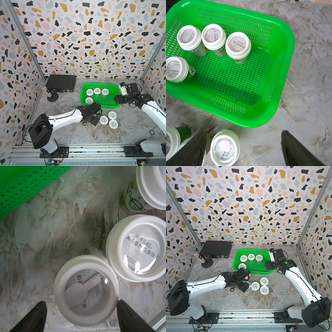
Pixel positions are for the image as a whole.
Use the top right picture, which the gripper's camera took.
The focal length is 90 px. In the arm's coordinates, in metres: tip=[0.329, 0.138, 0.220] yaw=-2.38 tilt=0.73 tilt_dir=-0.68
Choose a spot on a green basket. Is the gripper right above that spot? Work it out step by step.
Green basket: pixel (288, 46)
Going straight down, the gripper lands at: (249, 121)
Offset right in the picture: about 0.097 m
Offset up in the picture: about 0.164 m
Picture right, in the arm's axes = (cos(yaw), sin(yaw)) = (cos(-2.38), sin(-2.38)) = (-0.724, -0.690)
Picture up, in the arm's axes = (-sin(yaw), cos(yaw)) = (0.690, -0.724)
Move = offset right * picture right + offset up * picture up = 0.097 * (-0.724, -0.690) + 0.164 * (0.690, -0.724) = (0.043, -0.186) m
Goal = tip + move = (0.329, 0.138) + (0.043, -0.186) = (0.372, -0.048) m
Length of the move = sqrt(0.043^2 + (-0.186)^2) = 0.191 m
Lined up (within 0.02 m)? 0.191 >= 0.02, so no
